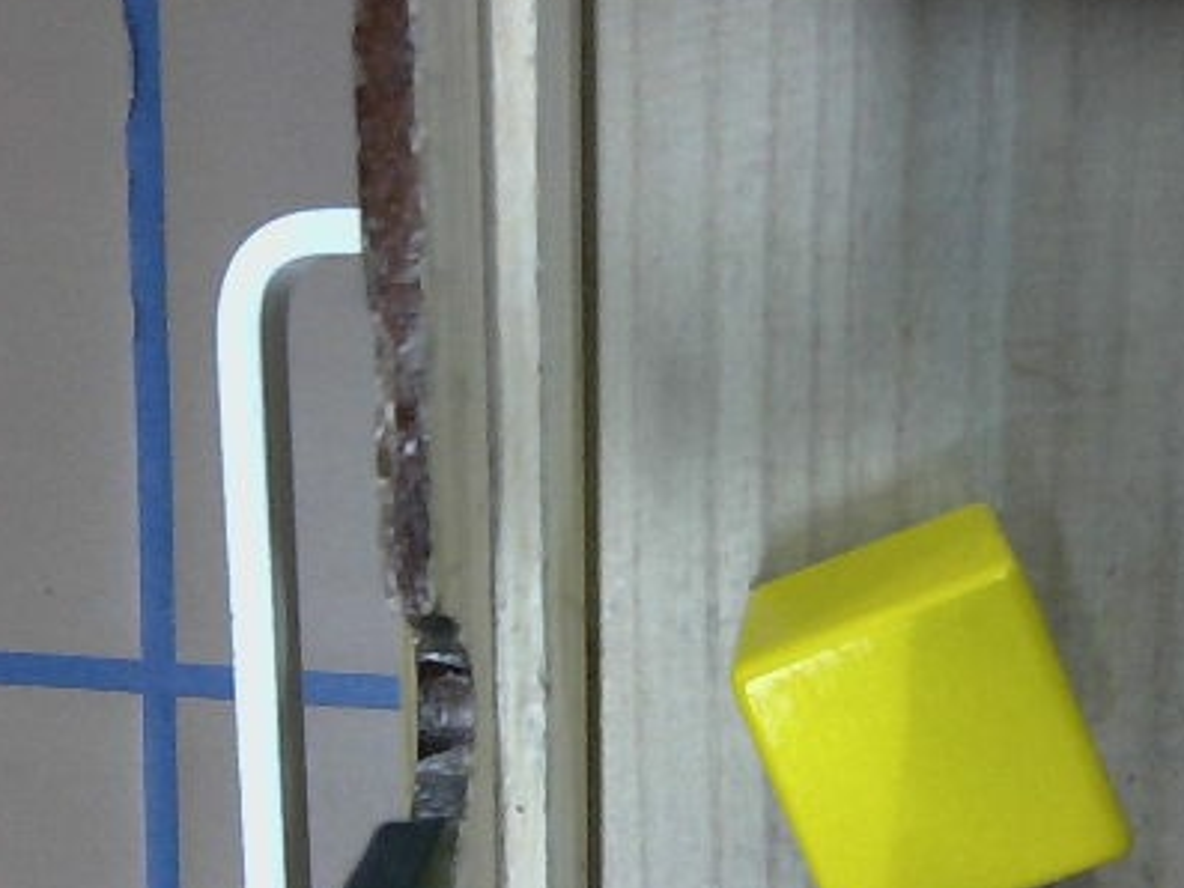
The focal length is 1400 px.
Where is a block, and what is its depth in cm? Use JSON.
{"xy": [926, 749], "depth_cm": 21.6}
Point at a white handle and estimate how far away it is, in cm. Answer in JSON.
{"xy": [252, 317], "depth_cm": 22.2}
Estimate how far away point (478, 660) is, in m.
0.217
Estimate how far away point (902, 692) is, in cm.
21.5
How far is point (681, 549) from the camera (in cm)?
25.8
